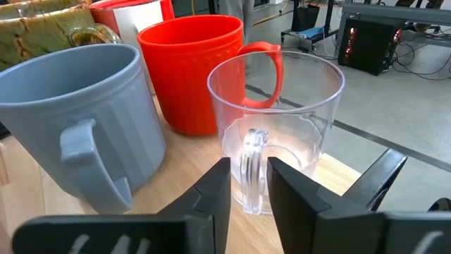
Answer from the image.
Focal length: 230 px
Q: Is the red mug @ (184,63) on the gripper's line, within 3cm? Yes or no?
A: no
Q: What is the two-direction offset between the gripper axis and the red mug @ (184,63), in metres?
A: 0.043m to the left / 0.041m up
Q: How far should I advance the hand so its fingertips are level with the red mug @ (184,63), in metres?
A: approximately 0.072m
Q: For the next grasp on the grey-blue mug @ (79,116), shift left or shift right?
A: left
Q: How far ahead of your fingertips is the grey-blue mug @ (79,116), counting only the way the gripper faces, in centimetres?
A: approximately 1.8cm
